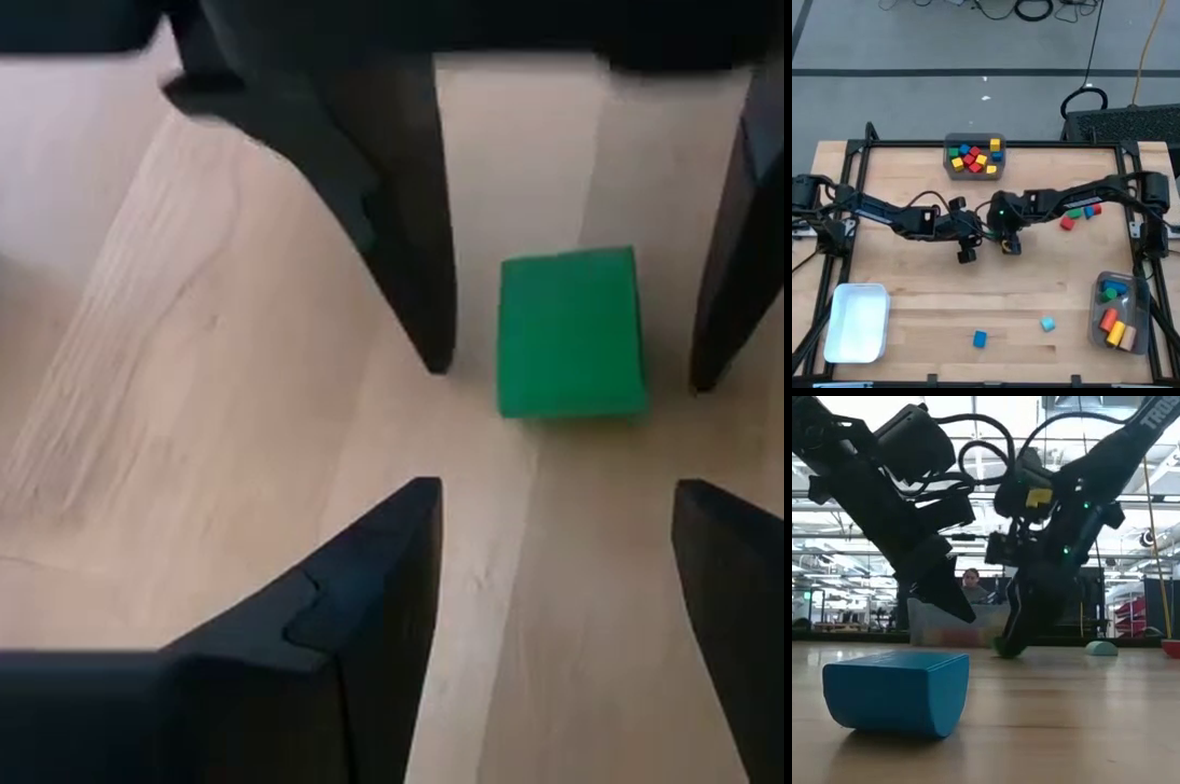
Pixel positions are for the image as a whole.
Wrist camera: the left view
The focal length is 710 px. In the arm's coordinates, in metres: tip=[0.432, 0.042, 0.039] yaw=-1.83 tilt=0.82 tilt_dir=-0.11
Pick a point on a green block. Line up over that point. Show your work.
Green block: pixel (569, 330)
Spot straight below the gripper: (576, 579)
Gap right in the image: about 0.003 m
Gap up in the image: about 0.044 m
Image right, in the arm's axes = (cos(yaw), sin(yaw)) = (cos(-1.83), sin(-1.83)) = (-0.256, -0.967)
Image up, in the arm's axes = (-sin(yaw), cos(yaw)) = (0.967, -0.256)
Move = gap right * image right + gap up * image up = 0.003 * (-0.256, -0.967) + 0.044 * (0.967, -0.256) = (0.042, -0.014) m
Target = tip + move = (0.432, 0.042) + (0.042, -0.014) = (0.474, 0.028) m
Length of the move = sqrt(0.042^2 + (-0.014)^2) = 0.044 m
Lined up to begin with (within 0.02 m)? 0.044 >= 0.02, so no
